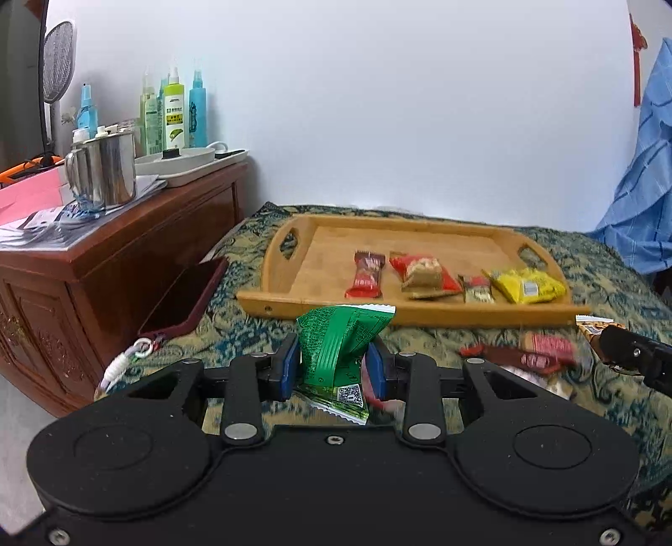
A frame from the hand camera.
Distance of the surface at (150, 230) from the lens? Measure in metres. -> Roughly 0.331 m from the viewpoint.
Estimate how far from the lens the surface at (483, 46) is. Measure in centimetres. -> It's about 51.3 cm away.
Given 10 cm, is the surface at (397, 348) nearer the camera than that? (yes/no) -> no
